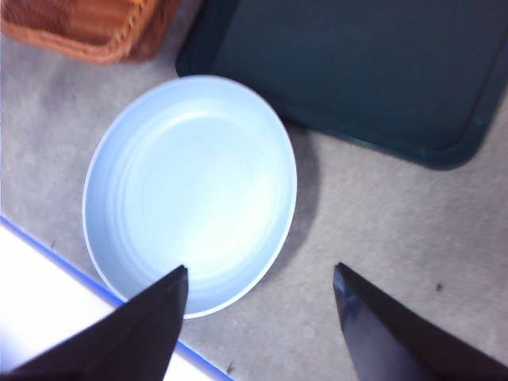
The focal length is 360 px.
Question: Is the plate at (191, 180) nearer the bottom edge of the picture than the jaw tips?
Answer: No

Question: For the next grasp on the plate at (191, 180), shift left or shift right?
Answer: Left

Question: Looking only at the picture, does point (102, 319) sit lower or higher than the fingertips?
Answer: Lower

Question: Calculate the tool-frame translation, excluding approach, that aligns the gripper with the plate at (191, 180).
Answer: Left: 0.062 m, down: 0.036 m

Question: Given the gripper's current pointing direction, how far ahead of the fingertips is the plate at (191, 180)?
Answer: 0.195 m

